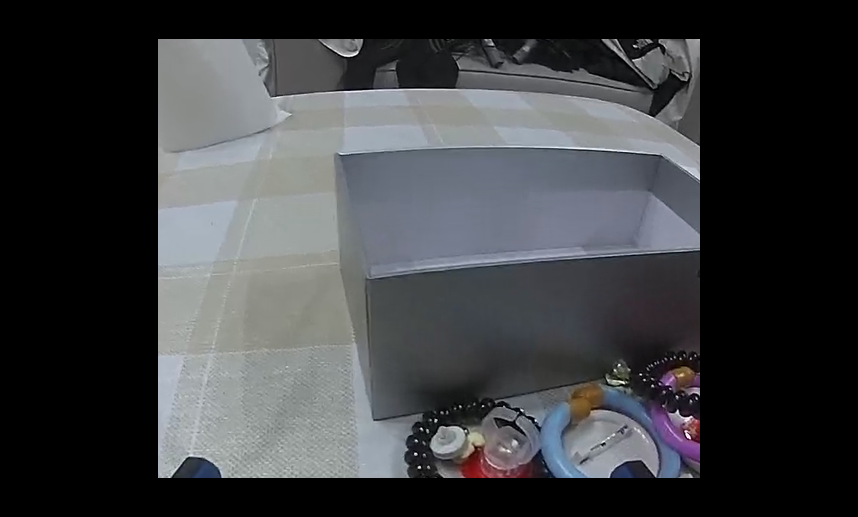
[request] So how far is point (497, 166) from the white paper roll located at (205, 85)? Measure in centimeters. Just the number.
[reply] 29.3
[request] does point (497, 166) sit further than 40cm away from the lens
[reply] Nope.
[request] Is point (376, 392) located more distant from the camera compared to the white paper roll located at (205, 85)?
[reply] Nope.
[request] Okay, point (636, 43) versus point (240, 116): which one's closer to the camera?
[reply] point (240, 116)
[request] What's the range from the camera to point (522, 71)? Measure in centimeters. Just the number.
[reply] 120.4
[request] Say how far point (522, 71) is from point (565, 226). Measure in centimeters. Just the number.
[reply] 108.8
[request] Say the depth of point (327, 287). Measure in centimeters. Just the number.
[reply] 22.5
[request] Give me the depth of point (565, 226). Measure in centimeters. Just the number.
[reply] 25.5
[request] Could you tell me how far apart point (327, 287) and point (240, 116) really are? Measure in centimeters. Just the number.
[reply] 26.5
